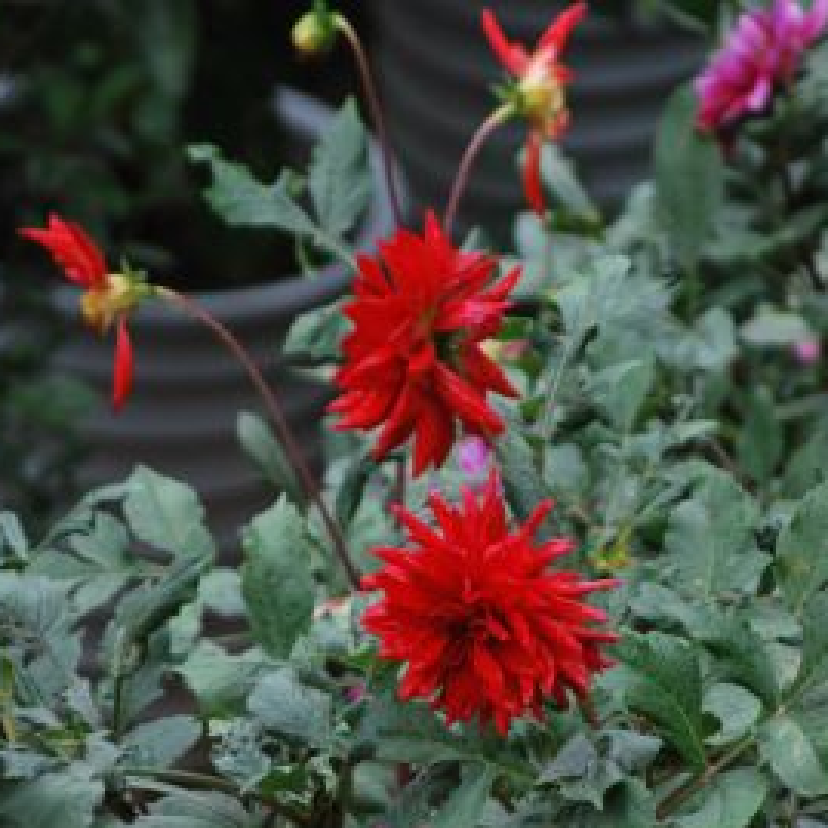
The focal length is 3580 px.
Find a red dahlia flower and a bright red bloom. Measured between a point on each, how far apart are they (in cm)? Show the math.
Red dahlia flower: pixel (423, 343), depth ≈ 143.2 cm
Bright red bloom: pixel (484, 614), depth ≈ 134.8 cm
Gap across the image ≈ 10.9 cm
Depth gap = 143.2 - 134.8 = 8.4 cm
Distance = √(gap across the image² + depth gap²) = √(10.9² + 8.4²) = 13.8 cm
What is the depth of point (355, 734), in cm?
139.8
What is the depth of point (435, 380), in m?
1.44
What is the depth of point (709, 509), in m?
1.52
